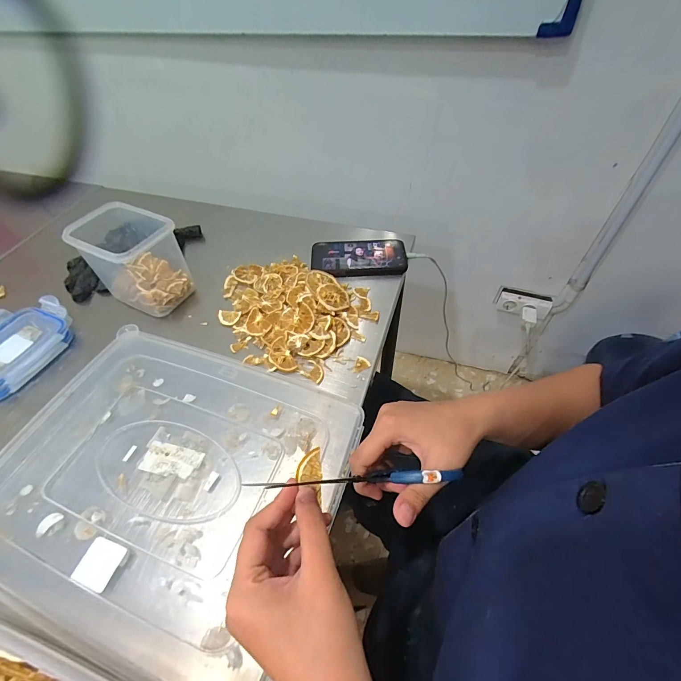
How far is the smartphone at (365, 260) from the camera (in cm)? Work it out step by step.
Opposite edges: (311, 260), (407, 256)
True size across the line of sight ≈ 15.7 cm
Size in pixels = √((407 − 311)² + (260 − 256)²) = 96 px
Focal length ≈ 360 px
Depth = focal length × true size / size in pixels = 360 × 15.7 / 96 = 58.9 cm
